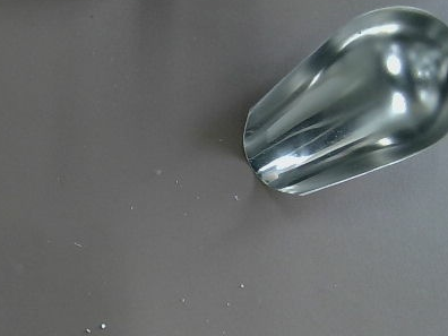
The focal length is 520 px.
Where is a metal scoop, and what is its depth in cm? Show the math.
Position in the image: (385, 88)
Endpoints: (349, 22), (415, 153)
Apparent span = √((415 - 349)² + (153 - 22)²) = 147 px
Actual span ≈ 9.5 cm
Depth = focal length · actual span / apparent span = 520 · 9.5 / 147 = 33.6 cm
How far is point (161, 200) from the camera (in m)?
0.38
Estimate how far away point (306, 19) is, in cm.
38.3
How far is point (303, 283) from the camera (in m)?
0.37
